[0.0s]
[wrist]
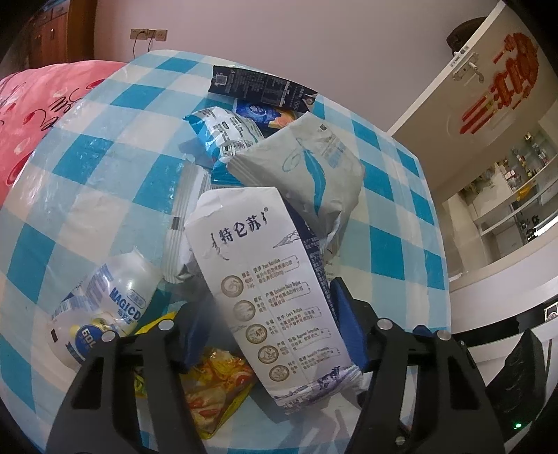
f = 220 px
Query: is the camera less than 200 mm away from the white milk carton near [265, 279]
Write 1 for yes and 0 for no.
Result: 1
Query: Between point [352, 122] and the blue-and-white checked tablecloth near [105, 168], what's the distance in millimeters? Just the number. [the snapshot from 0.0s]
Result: 364
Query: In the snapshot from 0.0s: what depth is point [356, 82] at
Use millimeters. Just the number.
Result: 915
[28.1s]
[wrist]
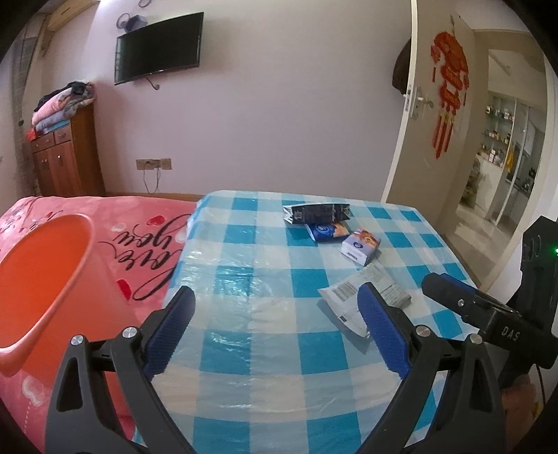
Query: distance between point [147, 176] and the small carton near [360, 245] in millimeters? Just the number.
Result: 1733
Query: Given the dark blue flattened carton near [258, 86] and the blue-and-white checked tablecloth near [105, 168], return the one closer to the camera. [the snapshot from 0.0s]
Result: blue-and-white checked tablecloth
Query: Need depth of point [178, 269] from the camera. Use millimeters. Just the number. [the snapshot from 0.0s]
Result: 120
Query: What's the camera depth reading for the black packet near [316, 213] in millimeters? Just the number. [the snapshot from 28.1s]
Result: 401
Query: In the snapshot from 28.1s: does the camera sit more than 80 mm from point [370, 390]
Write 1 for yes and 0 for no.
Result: 1
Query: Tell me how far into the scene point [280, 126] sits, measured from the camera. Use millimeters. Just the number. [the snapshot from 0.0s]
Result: 217
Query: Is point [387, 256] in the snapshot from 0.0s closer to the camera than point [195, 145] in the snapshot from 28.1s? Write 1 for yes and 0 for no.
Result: 1
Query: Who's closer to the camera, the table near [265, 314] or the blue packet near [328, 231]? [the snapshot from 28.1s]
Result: table
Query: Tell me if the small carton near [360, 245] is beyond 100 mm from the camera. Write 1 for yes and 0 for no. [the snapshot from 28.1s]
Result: 1
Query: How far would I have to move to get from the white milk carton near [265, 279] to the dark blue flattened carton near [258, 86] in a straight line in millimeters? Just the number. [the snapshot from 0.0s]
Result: 212
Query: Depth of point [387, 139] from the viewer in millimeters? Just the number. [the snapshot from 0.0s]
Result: 354
